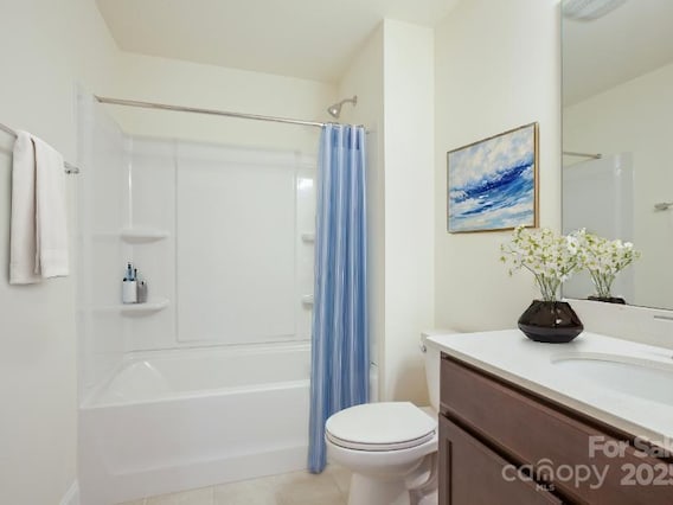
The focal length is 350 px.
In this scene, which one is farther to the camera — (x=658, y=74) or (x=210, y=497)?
(x=210, y=497)

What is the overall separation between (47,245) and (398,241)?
157 cm

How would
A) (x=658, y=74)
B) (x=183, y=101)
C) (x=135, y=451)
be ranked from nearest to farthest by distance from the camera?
(x=658, y=74) → (x=135, y=451) → (x=183, y=101)

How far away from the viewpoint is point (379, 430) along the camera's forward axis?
1395 mm

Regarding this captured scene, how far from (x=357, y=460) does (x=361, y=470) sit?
0.06m

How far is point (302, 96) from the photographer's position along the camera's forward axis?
2.77 metres

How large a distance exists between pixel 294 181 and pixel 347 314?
1.27 m

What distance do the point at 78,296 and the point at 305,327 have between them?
156cm

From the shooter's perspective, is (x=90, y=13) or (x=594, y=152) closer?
(x=594, y=152)

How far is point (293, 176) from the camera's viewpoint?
279 cm

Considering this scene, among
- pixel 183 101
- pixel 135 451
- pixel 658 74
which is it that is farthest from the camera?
pixel 183 101

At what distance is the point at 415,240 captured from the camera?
6.66 feet

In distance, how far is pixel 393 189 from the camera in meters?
1.98

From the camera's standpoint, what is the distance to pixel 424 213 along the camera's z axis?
2.05m

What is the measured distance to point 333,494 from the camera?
1.79 m

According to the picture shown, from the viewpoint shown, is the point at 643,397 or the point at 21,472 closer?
the point at 643,397

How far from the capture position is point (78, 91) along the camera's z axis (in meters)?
1.67

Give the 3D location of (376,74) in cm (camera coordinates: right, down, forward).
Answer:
(23, -106, 207)

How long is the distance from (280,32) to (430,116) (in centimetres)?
106

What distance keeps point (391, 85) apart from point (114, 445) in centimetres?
237

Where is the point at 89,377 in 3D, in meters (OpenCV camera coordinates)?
(-1.27, 0.64, 1.78)

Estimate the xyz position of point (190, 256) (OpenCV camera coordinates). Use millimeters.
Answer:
(-1079, 30, 2557)

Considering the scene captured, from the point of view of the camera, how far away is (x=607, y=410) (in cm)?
65
